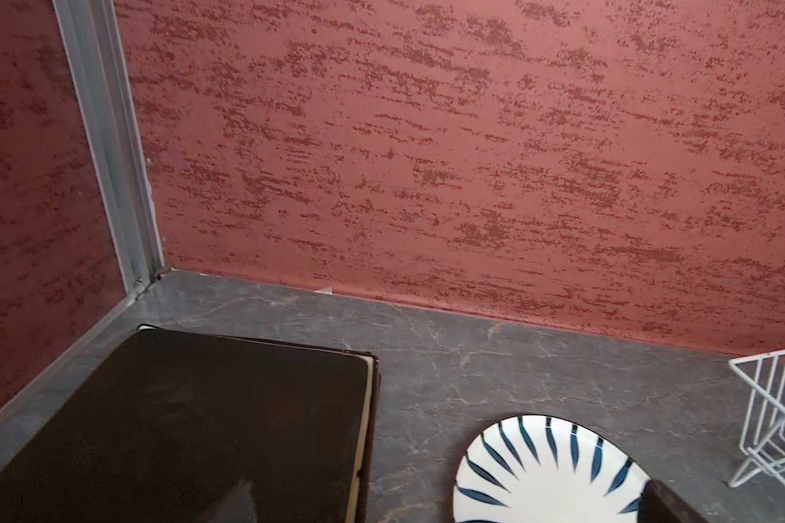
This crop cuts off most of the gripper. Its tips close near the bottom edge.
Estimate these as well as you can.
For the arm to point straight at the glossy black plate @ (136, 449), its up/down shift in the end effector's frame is 11.9 centimeters down.
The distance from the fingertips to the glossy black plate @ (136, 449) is 26.6 centimeters.
